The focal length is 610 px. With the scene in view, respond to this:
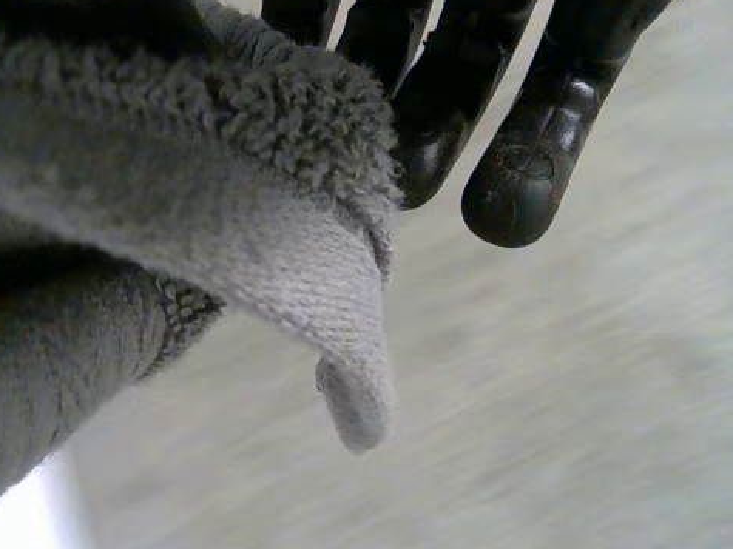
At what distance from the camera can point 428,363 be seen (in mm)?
553

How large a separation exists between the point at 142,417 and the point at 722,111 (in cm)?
61.5

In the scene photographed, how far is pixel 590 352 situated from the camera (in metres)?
0.54

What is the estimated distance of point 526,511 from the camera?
514 mm

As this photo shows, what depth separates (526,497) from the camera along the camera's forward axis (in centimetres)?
51.6

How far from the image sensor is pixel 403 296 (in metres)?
0.57

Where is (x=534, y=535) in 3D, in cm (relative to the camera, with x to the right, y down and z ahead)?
(13.5, 21.1, 50.9)

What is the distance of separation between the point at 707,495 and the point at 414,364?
0.25m

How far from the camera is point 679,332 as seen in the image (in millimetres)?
536

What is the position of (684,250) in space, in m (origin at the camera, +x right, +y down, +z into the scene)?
(0.279, -0.022, 0.554)

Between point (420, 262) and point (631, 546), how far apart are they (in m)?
0.28

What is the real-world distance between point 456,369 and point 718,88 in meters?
0.36

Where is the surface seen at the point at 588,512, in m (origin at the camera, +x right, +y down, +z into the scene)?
(0.178, 0.191, 0.509)

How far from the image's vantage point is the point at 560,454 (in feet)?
1.71

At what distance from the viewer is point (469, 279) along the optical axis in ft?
1.86

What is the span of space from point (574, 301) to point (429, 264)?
0.13m

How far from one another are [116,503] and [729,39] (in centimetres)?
72.7

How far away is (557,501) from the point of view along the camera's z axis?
1.683 ft
